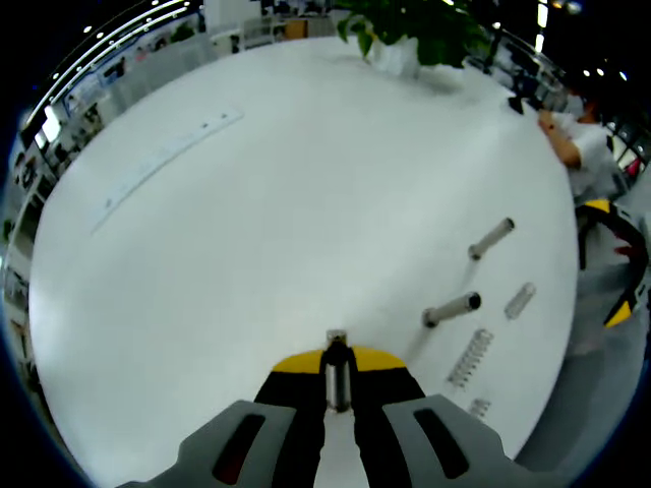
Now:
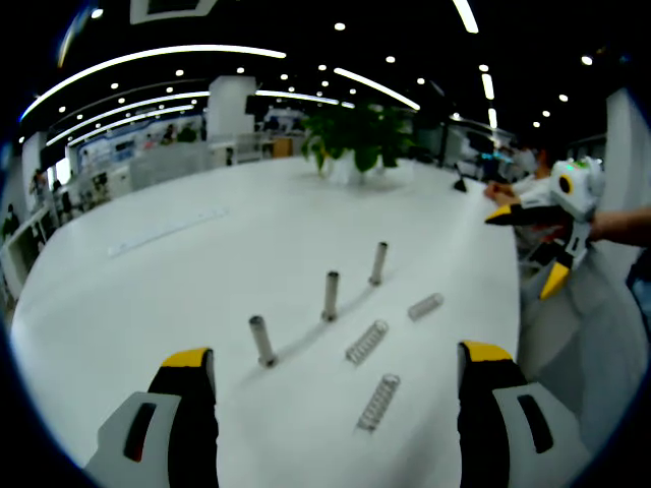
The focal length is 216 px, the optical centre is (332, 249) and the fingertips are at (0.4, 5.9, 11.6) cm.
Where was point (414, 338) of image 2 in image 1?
[516, 347]
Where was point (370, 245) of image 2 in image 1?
[444, 184]
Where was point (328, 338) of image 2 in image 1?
[433, 352]
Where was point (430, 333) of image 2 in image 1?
[529, 342]
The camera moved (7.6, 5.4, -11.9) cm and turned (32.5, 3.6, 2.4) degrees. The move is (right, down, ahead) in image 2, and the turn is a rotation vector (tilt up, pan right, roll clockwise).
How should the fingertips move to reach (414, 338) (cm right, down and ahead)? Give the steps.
In image 1: (516, 347)
Lens distortion: too large to triangulate
Depth by eye ≈ 20.2 cm
Right of the camera ≈ 8.7 cm
Down from the camera ≈ 9.3 cm
From the fingertips = (right, down, depth) - fingertips = (8.7, 9.3, 20.2) - (0.4, 5.9, 11.6) = (8.3, 3.4, 8.6) cm
Would closing now pinch that exact spot? no
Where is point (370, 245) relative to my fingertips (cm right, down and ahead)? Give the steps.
In image 1: (444, 184)
Lens distortion: too large to triangulate
Depth by eye ≈ 36.2 cm
Right of the camera = (x - centre x) · depth / focal length = (370 - 332) · 36.2 / 216 = 6.4 cm
Down from the camera = (y - centre y) · depth / focal length = (245 - 249) · 36.2 / 216 = -0.7 cm
From the fingertips = (right, down, depth) - fingertips = (6.4, -0.7, 36.2) - (0.4, 5.9, 11.6) = (6.0, -6.6, 24.6) cm
Would closing now pinch that exact spot? no
